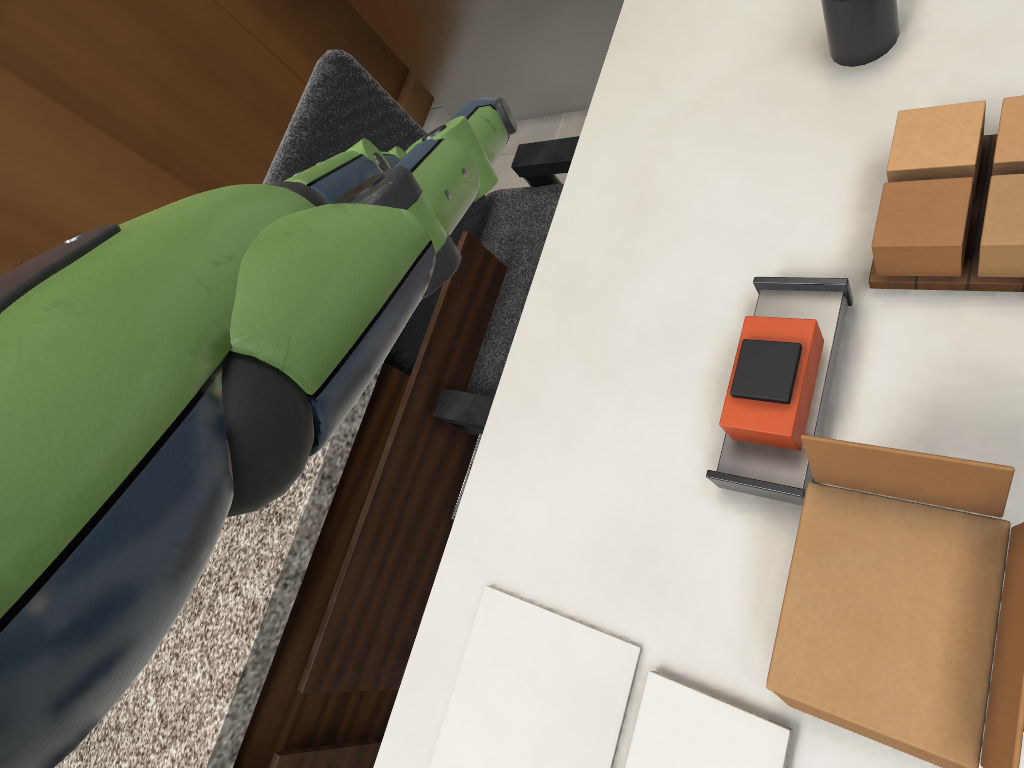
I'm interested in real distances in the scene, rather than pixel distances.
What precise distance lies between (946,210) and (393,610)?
1.088m

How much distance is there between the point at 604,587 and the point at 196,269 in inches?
32.34

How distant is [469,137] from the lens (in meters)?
0.149

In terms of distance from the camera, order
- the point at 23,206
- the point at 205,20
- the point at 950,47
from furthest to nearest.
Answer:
1. the point at 205,20
2. the point at 23,206
3. the point at 950,47

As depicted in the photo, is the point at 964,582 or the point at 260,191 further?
the point at 964,582

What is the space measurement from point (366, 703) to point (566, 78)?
1.959 metres

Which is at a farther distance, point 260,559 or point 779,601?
point 260,559

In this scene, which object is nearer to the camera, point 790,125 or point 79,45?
point 790,125

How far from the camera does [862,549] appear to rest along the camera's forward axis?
0.580 meters

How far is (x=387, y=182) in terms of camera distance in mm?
113

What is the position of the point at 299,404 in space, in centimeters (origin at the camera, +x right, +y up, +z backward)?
(-2.8, -0.3, -8.2)

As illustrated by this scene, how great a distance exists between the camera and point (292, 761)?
1075 millimetres

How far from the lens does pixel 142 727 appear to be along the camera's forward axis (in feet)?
3.494

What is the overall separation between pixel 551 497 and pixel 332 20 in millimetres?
2305

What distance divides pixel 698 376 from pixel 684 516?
193 mm

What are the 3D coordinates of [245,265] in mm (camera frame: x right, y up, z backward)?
(-37, 16, -87)

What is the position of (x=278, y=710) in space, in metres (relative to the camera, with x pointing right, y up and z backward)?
(-0.424, -0.592, -1.143)

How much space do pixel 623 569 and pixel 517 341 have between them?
1.374ft

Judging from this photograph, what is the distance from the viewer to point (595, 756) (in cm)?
75.9

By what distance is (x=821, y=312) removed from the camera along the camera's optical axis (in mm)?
768

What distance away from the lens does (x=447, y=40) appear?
2.144 m

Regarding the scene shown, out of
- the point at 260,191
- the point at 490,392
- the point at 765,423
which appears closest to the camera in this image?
the point at 260,191

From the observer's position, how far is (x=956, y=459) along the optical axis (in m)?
0.484
